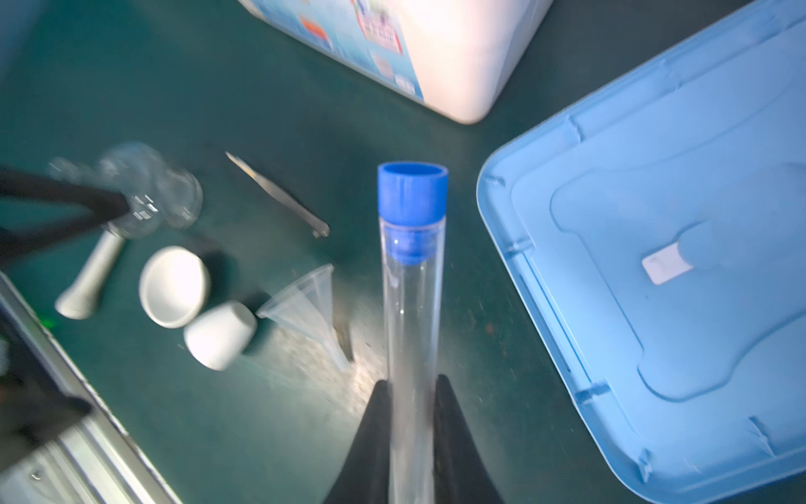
[request] Width across the white bowl at (174,277), please.
[A] 2.7 in
[B] 6.7 in
[C] 4.3 in
[D] 10.6 in
[reply] A
[request] The white bowl at (174,277) is how far from the camera?
[A] 10.4 in
[B] 19.1 in
[C] 5.7 in
[reply] A
